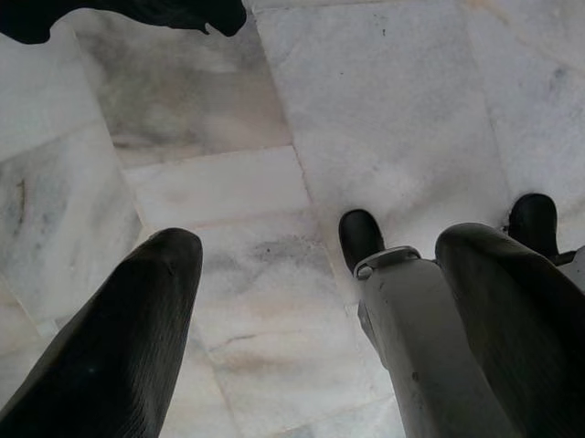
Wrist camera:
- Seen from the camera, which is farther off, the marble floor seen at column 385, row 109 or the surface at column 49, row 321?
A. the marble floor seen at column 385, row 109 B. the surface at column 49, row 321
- B
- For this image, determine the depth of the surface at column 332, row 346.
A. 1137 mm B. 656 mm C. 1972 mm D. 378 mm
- B
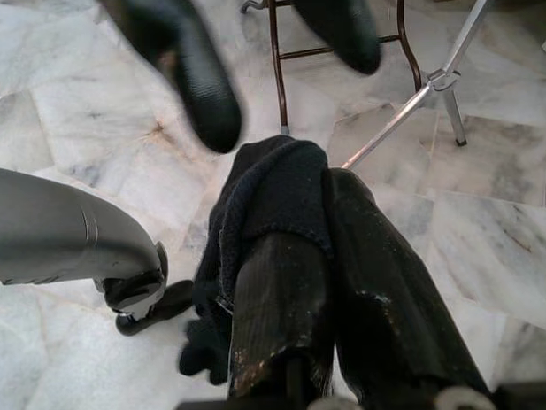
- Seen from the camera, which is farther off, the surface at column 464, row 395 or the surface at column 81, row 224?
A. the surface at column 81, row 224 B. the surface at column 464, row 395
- A
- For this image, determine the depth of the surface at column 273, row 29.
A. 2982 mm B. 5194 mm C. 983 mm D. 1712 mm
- C
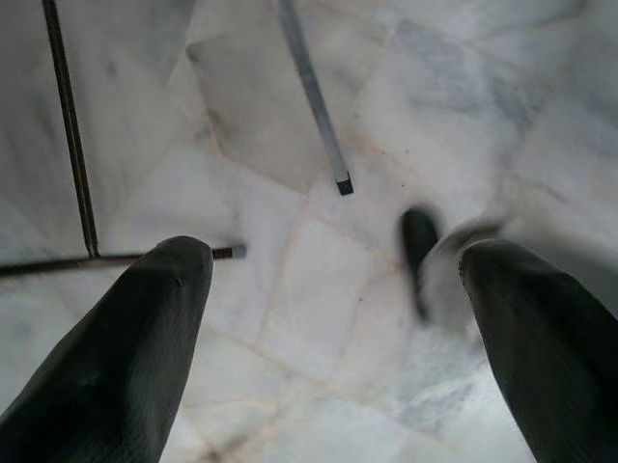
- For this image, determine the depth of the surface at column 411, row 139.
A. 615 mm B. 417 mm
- A
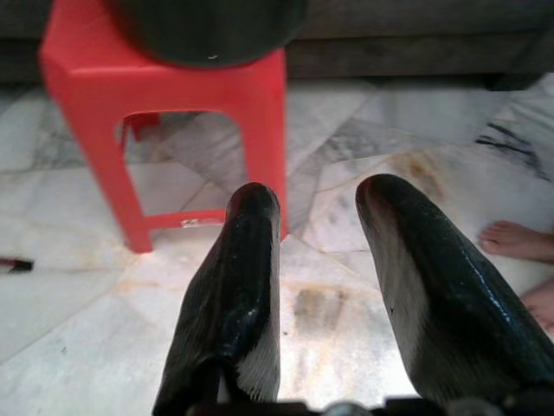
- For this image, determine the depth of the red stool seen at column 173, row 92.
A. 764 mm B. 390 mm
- B
